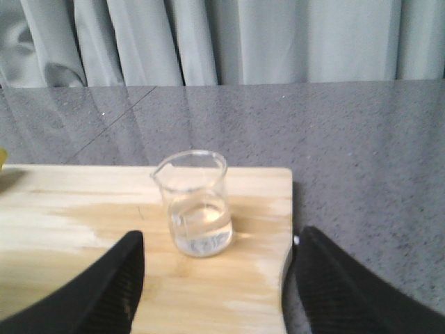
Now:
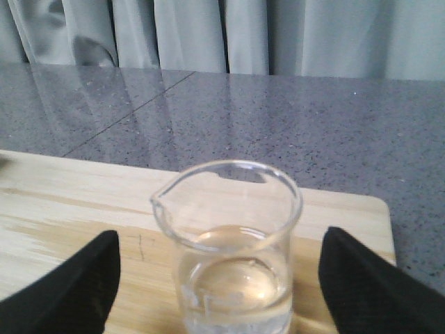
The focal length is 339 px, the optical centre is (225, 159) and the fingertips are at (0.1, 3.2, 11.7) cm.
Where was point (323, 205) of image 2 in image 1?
[253, 176]
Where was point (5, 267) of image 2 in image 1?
[54, 234]
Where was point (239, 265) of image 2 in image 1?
[201, 210]
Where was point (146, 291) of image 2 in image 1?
[149, 233]
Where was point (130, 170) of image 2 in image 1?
[121, 168]
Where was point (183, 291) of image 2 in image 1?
[173, 218]
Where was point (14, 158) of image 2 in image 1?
[28, 169]
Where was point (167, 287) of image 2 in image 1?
[162, 230]
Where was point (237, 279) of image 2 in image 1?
[201, 215]
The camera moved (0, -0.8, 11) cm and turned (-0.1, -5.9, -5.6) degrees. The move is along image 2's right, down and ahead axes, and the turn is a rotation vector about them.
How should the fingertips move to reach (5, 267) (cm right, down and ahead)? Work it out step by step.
Same point in image 1: (54, 234)
Lens distortion: small
Corrected for the turn = (54, 234) rotated by (0.1, 5.9, 5.6) degrees = (90, 215)
Shift in x = 90 - 5 = 85 px
Pixels from centre = 90 - 225 = -135 px
Depth = (focal length * move right - pixels from centre * move ahead) / shift = (339 * 0 - (-135) * 11) / 85 = (0 - (-1485)) / 85 = 1485 / 85 = 17.5 cm
Right of the camera ~ -11.2 cm
Down from the camera ~ 5.5 cm
From the fingertips = (right, down, depth) - fingertips = (-11.2, 5.5, 17.5) - (0.1, 3.2, 11.7) = (-11.3, 2.3, 5.8) cm
Between the fingers? no
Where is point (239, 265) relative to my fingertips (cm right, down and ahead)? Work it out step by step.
Same point in image 1: (201, 210)
Lens distortion: small
Corrected for the turn = (201, 210) rotated by (0.1, 5.9, 5.6) degrees = (231, 208)
Shift in y = 208 - 265 = -57 px
Pixels from centre = 208 - 159 = 49 px
Depth = (focal length * move down - pixels from centre * move ahead) / shift = (339 * (-0.8) - 49 * 11) / (-57) = (-271.2 - 539) / (-57) = -810.2 / (-57) = 14.2 cm
Right of the camera = (x - centre x) * depth / focal length = (239 - 225) * 14.2 / 339 = 0.6 cm
Down from the camera = (y - centre y) * depth / focal length = (265 - 159) * 14.2 / 339 = 4.4 cm
From the fingertips = (right, down, depth) - fingertips = (0.6, 4.4, 14.2) - (0.1, 3.2, 11.7) = (0.5, 1.2, 2.5) cm
Between the fingers? no
